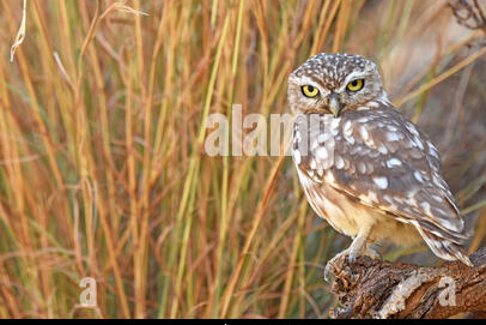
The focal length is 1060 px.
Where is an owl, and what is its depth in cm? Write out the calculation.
Position in the image: (369, 161)
Edge pixels: (302, 65), (467, 264)
Size in pixels = √((467 - 302)² + (264 - 65)²) = 259 px
True size ≈ 20.5 cm
Distance from the camera = focal length × true size / size in pixels = 1060 × 20.5 / 259 = 83.9 cm
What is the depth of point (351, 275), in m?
0.859
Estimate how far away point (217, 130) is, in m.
1.029
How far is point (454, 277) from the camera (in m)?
0.839
